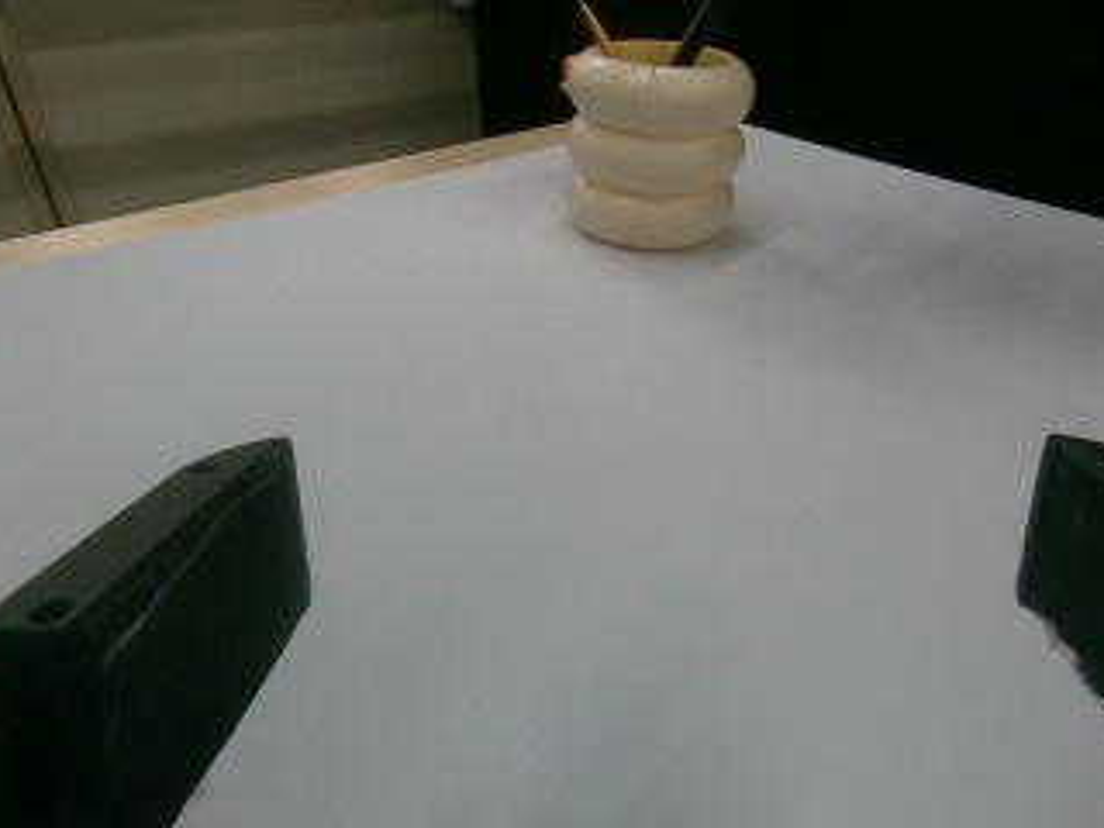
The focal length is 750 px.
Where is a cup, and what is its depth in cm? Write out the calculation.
Location: (653, 139)
Endpoints: (567, 146), (743, 146)
Size in the image = 743 - 567 = 176 px
Physical size ≈ 9.8 cm
Depth = focal length * physical size / size in the image = 750 * 9.8 / 176 = 41.8 cm
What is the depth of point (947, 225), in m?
0.49
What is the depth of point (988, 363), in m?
0.35
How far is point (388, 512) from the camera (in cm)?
24.7
